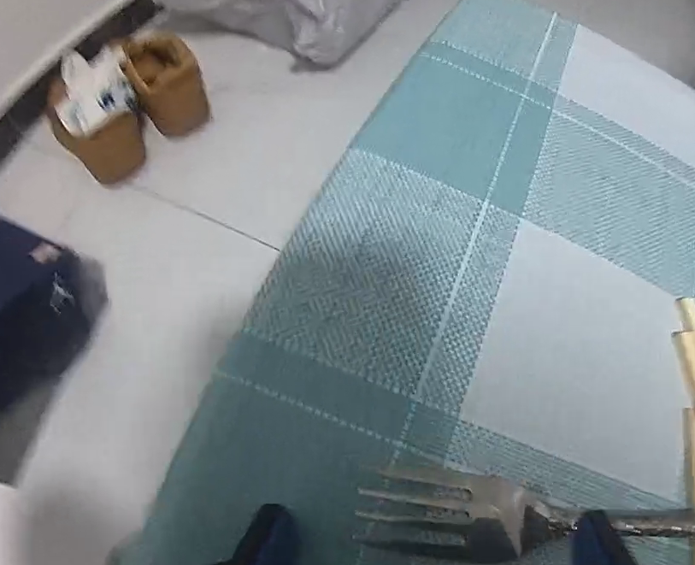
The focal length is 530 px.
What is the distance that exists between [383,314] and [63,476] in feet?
1.725

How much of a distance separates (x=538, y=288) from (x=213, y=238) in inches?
21.66

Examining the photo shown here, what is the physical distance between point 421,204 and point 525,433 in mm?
75

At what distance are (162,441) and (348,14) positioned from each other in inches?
25.18

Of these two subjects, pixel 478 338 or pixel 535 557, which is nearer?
pixel 535 557

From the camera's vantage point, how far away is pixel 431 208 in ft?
0.529

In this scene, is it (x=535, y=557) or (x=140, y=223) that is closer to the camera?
(x=535, y=557)

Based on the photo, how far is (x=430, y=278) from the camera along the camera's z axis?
15.0cm

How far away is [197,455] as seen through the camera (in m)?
0.122

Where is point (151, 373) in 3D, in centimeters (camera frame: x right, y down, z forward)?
(-22.4, 9.3, 56.6)

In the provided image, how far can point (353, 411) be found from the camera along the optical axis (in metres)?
0.130

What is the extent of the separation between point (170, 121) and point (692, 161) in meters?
0.670

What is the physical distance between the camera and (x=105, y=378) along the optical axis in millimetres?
558

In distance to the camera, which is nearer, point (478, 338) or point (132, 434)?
point (478, 338)

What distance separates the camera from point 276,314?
0.462 ft

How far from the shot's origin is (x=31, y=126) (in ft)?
2.372

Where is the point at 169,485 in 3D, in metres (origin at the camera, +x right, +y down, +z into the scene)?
(-0.045, 0.047, 0.118)

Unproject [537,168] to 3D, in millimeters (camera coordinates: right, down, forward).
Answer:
(65, -42, 175)

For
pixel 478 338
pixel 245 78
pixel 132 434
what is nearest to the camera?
pixel 478 338

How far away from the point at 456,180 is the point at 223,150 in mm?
610

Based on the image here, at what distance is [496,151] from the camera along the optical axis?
176 mm

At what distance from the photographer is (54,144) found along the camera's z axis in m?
0.718

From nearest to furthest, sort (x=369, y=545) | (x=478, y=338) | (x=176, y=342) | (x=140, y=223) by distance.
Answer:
(x=369, y=545)
(x=478, y=338)
(x=176, y=342)
(x=140, y=223)
